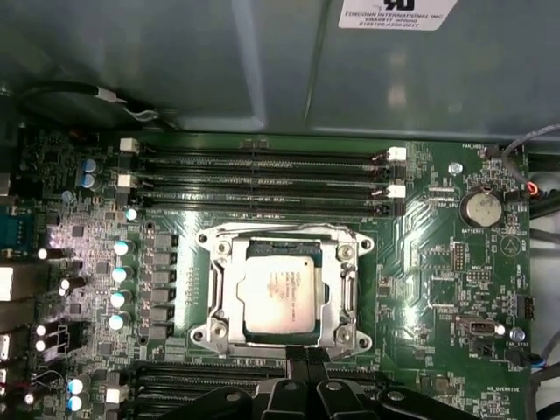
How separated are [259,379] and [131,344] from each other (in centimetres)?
7.6

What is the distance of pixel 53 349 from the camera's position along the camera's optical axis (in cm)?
19.5

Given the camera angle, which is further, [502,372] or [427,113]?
[502,372]

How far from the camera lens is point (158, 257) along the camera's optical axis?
0.195m

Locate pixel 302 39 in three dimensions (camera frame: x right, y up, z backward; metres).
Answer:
(0.007, 0.057, -0.112)

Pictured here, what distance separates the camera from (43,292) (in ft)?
0.648

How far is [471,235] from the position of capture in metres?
0.200

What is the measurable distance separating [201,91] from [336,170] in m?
0.086

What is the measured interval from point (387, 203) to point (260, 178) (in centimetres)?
7.3

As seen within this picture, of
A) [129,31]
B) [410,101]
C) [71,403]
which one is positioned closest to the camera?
[129,31]

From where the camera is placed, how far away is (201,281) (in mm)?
200

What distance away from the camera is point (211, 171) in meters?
0.203

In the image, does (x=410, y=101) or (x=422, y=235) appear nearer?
(x=410, y=101)

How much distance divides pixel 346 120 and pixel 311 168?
34mm

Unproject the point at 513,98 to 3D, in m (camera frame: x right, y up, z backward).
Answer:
(0.102, 0.051, -0.150)

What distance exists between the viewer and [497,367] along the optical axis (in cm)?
19.5

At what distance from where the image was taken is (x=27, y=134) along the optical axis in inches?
8.16
